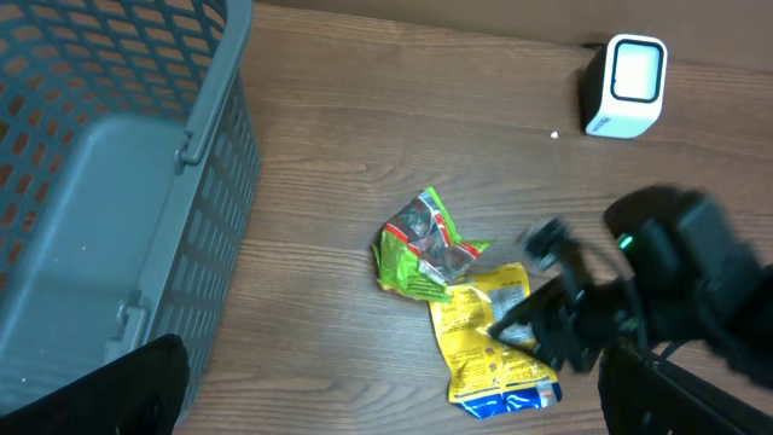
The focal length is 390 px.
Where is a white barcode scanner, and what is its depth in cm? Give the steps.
Location: (623, 82)
Opposite edges: (617, 136), (629, 34)
Apparent size = sqrt((629 - 617)^2 + (136 - 34)^2) = 103 px
Actual size ≈ 14.0 cm
Distance from the camera = focal length * actual size / apparent size = 390 * 14.0 / 103 = 53.0 cm
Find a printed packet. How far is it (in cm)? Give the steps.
Location: (503, 382)
Opposite edges: (470, 276), (509, 411)
Apparent size = sqrt((509 - 470)^2 + (411 - 276)^2) = 141 px
Actual size ≈ 16.5 cm
Distance from the camera = focal length * actual size / apparent size = 390 * 16.5 / 141 = 45.6 cm
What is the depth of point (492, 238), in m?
0.538
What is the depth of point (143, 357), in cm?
7.9
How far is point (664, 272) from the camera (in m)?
0.279
